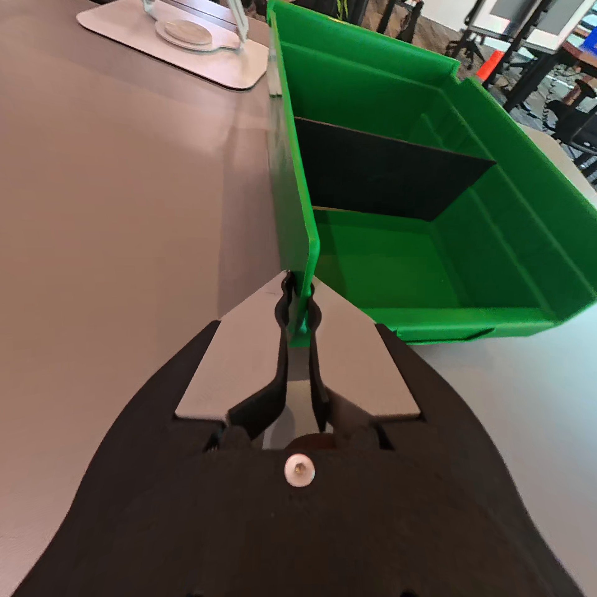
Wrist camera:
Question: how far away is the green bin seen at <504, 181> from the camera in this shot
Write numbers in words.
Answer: twenty-two centimetres

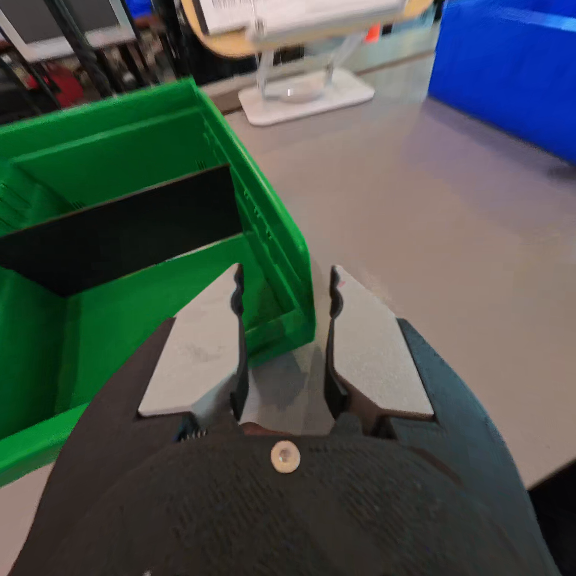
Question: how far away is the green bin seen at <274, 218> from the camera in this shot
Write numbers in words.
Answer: fourteen centimetres

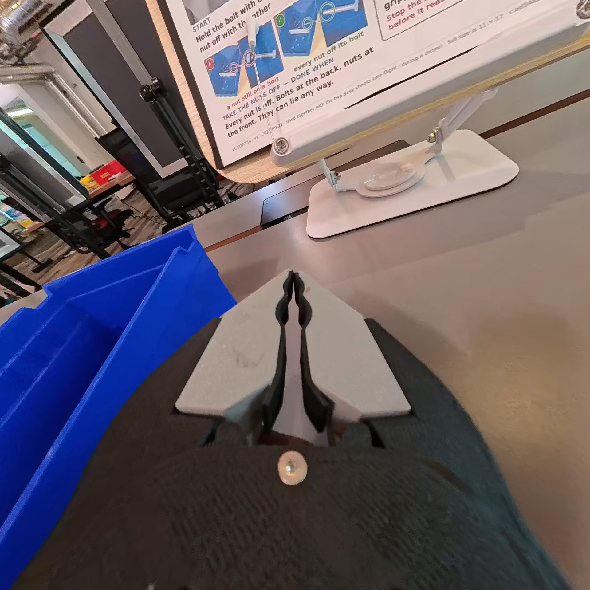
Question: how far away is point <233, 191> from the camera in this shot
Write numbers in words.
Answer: three hundred eleven centimetres

